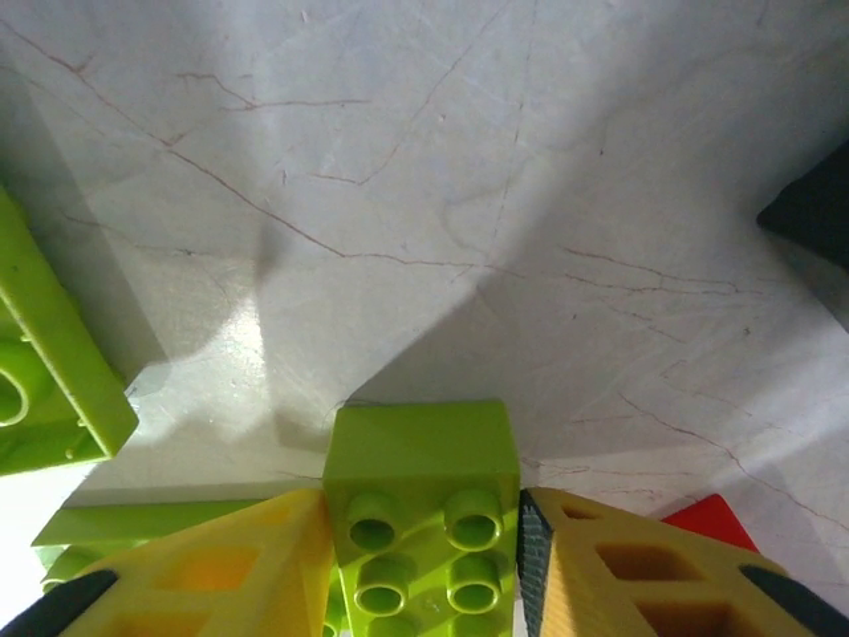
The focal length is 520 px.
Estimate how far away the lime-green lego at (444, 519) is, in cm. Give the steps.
True size ~ 3.1 cm
Opposite edges: (332, 519), (516, 519)
Size in the image = 516 - 332 = 184 px
Depth = focal length * true size / size in the image = 520 * 3.1 / 184 = 8.8 cm
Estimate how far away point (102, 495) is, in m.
0.109
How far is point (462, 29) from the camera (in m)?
0.070
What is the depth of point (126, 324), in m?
0.091
